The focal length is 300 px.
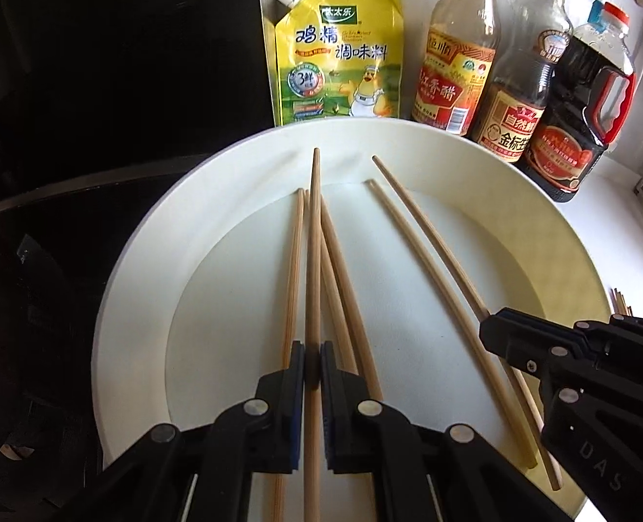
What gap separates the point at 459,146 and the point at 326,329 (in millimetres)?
157

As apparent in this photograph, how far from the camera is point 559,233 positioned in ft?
0.513

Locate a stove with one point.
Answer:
[69, 95]

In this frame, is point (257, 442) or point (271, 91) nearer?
point (257, 442)

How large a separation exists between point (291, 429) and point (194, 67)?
26.1 centimetres

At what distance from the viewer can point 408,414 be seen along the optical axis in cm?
14.5

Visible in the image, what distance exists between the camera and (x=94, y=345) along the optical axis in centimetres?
10.5

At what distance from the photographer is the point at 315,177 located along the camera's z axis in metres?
0.192

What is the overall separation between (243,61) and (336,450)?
25.7cm

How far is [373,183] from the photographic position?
22.7 centimetres

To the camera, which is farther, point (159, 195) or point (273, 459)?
point (159, 195)

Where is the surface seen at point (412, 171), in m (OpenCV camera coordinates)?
(0.070, -0.070, 0.217)

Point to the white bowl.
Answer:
(570, 261)

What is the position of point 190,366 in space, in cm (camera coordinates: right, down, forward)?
(-7.7, 6.2, 15.6)

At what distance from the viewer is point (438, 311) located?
0.177 metres

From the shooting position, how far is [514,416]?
13.7cm

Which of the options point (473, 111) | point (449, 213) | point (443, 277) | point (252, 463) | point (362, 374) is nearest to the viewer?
point (252, 463)

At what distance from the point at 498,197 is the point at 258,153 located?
0.174 m

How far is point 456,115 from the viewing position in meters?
0.239
